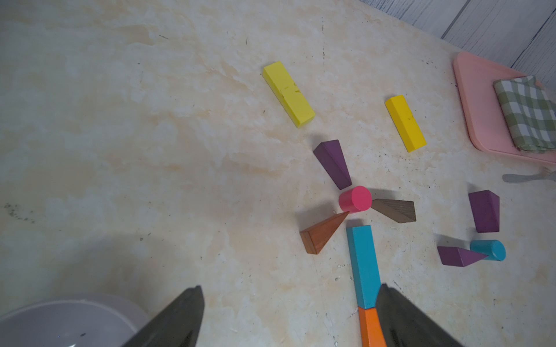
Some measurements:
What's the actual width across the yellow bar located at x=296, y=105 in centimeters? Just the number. 3.1
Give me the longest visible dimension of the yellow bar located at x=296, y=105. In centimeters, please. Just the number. 9.3
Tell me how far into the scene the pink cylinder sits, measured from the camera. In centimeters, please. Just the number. 23.9
